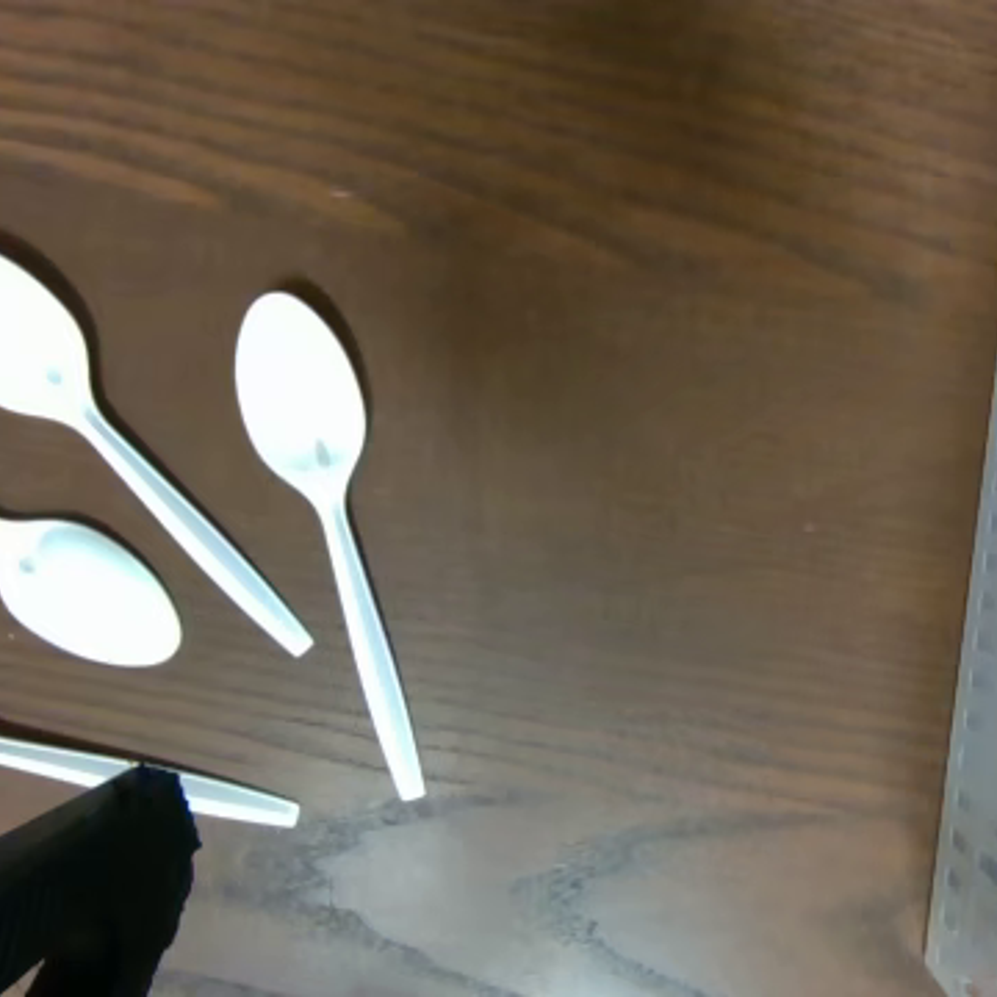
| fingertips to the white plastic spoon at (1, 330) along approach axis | 20 cm |
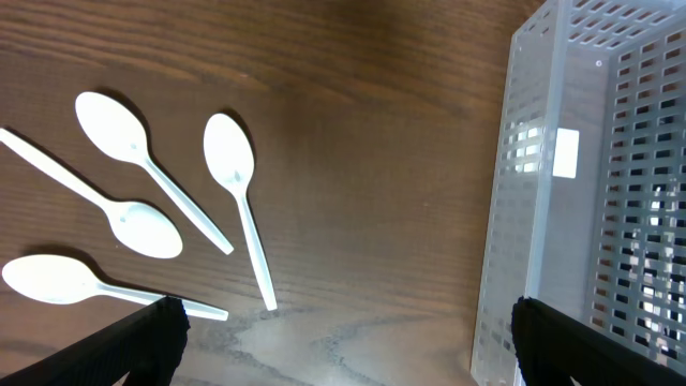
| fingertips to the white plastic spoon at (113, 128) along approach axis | 20 cm |
